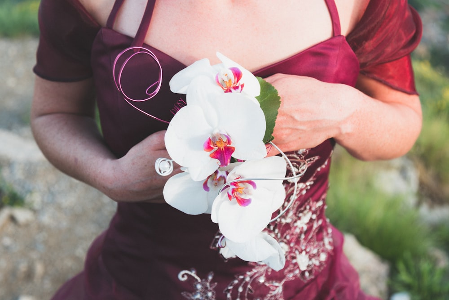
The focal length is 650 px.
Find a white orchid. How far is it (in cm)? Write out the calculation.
Location: (216, 133)
Endpoints: (167, 149), (264, 118)
Apparent span = √((264 − 167)² + (149 − 118)²) = 102 px
Real span ≈ 9.2 cm
Distance from the camera = focal length × real span ÷ apparent span = 650 × 9.2 ÷ 102 = 58.6 cm
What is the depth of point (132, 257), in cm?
84.7
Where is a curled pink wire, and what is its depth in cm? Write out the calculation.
Location: (119, 78)
Endpoints: (127, 47), (152, 118)
Apparent span = √((152 − 127)² + (118 − 47)²) = 75 px
Real span ≈ 8.2 cm
Distance from the camera = focal length × real span ÷ apparent span = 650 × 8.2 ÷ 75 = 71.1 cm
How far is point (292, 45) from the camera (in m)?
0.73
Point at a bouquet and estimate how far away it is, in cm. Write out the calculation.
Location: (227, 157)
Endpoints: (208, 60), (247, 260)
Apparent span = √((247 − 208)² + (260 − 60)²) = 204 px
Real span ≈ 19.0 cm
Distance from the camera = focal length × real span ÷ apparent span = 650 × 19.0 ÷ 204 = 60.5 cm
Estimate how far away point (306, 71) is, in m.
0.74
